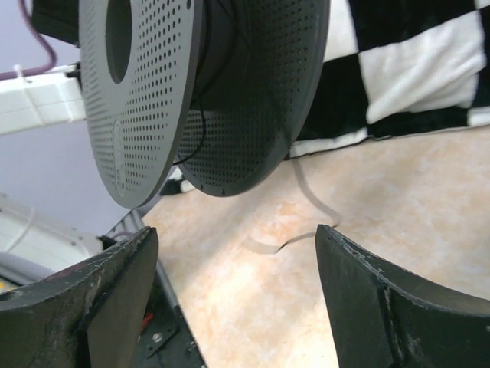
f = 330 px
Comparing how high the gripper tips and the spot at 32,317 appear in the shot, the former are higher.
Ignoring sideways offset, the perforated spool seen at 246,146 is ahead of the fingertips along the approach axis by 5.9cm.
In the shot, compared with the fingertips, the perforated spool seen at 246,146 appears higher.
